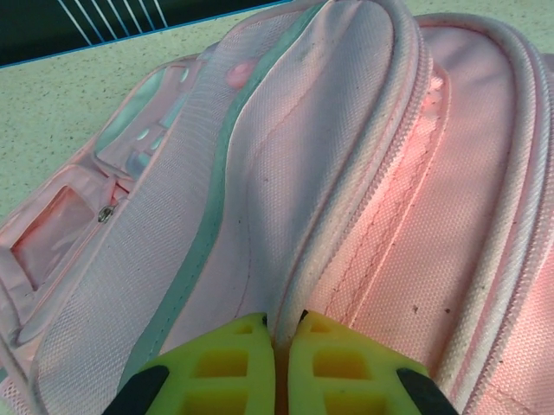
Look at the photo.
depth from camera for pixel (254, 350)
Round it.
The estimated depth of pixel (254, 350) from the camera is 7 centimeters.

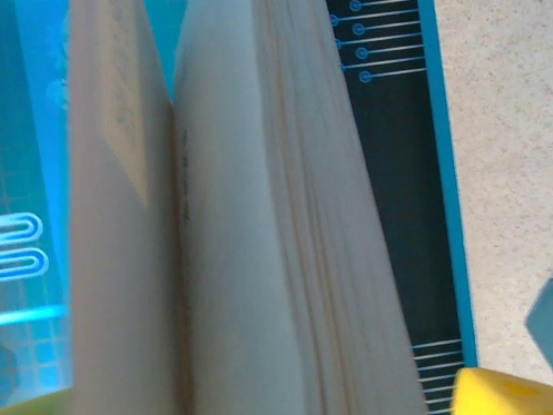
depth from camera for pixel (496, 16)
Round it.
The estimated depth of pixel (496, 16) from the camera is 44 centimeters.

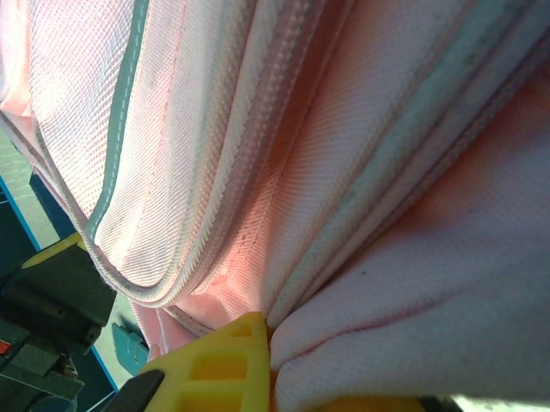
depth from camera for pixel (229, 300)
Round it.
The estimated depth of pixel (229, 300) from the camera is 11 centimeters.

